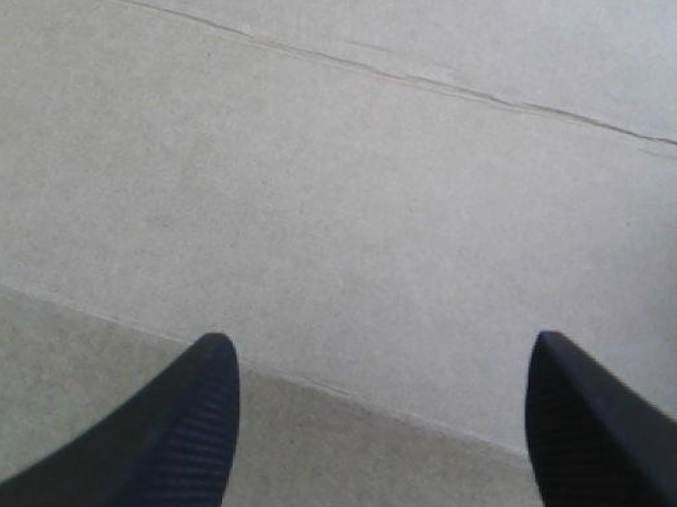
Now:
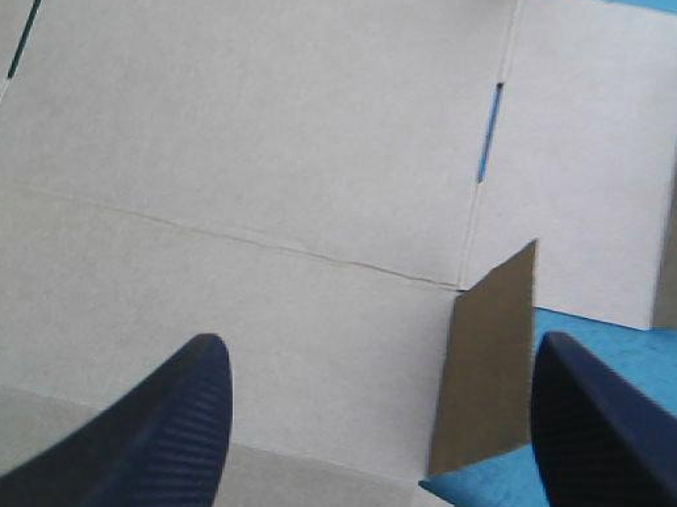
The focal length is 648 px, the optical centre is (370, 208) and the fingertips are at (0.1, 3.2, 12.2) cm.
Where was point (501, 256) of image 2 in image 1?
out of view
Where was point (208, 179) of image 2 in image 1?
out of view
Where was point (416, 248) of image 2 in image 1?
[655, 86]
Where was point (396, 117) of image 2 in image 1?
out of view
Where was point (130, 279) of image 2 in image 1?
[170, 118]
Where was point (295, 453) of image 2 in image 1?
[441, 425]
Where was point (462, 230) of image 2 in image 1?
out of view
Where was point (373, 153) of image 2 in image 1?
out of view
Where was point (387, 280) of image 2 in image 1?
[600, 139]
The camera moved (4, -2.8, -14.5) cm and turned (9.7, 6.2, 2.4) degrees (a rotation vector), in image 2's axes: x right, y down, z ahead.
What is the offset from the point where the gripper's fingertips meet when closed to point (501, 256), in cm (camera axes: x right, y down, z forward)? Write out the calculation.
Match in image 1: out of view, so can't triangulate
Estimated depth ≈ 36.0 cm
Right of the camera = (x − centre x) × depth / focal length = (501 − 370) × 36.0 / 648 = 7.3 cm
Down from the camera = (y − centre y) × depth / focal length = (256 − 208) × 36.0 / 648 = 2.7 cm
From the fingertips = (right, down, depth) − fingertips = (7.3, 2.7, 36.0) − (0.1, 3.2, 12.2) = (7.2, -0.5, 23.8) cm
If I closed now, would that point be between the fingertips? no
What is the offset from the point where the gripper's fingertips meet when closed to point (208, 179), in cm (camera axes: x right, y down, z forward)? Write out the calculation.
Match in image 1: out of view, so can't triangulate
Estimated depth ≈ 36.6 cm
Right of the camera = (x − centre x) × depth / focal length = (208 − 370) × 36.6 / 648 = -9.2 cm
Down from the camera = (y − centre y) × depth / focal length = (179 − 208) × 36.6 / 648 = -1.6 cm
From the fingertips = (right, down, depth) − fingertips = (-9.2, -1.6, 36.6) − (0.1, 3.2, 12.2) = (-9.3, -4.8, 24.4) cm
If I closed now, would that point be between the fingertips? no
